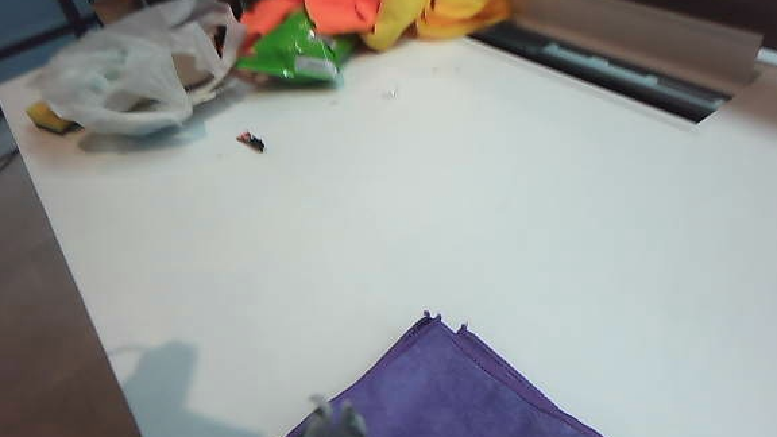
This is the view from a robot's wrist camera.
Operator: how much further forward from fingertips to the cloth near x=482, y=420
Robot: Roughly 0.19 metres.
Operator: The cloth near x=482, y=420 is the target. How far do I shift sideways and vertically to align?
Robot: 0.06 metres to the right, 0.26 metres down.
